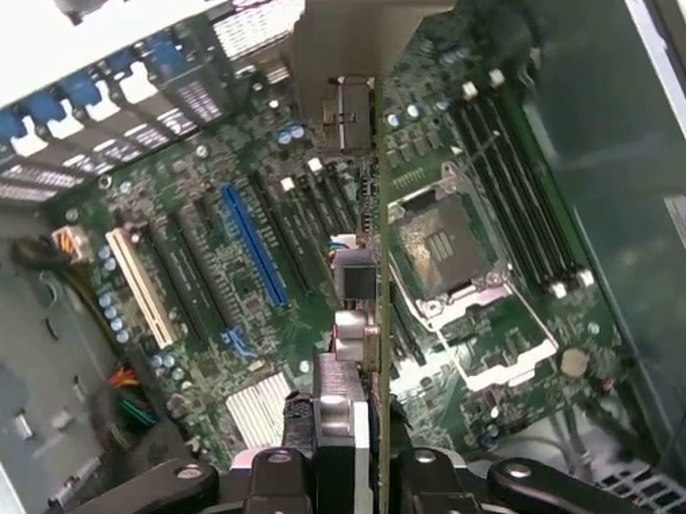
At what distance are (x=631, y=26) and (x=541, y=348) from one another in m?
0.19

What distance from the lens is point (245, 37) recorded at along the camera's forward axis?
298 millimetres

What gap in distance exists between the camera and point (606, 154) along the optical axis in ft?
0.99

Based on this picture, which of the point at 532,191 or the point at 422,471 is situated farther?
the point at 532,191

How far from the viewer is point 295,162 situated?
0.36 meters

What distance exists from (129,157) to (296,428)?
273mm

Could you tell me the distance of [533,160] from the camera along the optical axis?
0.37 metres

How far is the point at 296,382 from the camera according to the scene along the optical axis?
0.37 metres

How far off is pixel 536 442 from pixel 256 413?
0.20 meters

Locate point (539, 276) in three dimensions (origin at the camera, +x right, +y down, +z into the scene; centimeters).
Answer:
(13.5, 1.4, 37.5)

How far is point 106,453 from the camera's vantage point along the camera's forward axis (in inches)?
11.62

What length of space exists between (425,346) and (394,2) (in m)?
0.31

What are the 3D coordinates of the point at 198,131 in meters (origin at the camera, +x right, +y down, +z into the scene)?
(-0.100, -0.086, 0.362)

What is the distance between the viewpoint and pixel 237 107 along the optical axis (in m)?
0.36

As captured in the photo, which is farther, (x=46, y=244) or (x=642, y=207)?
(x=46, y=244)

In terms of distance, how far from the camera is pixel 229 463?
372 mm

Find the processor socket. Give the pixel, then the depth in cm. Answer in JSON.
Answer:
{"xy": [448, 241], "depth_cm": 37.2}

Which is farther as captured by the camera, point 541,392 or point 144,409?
point 541,392
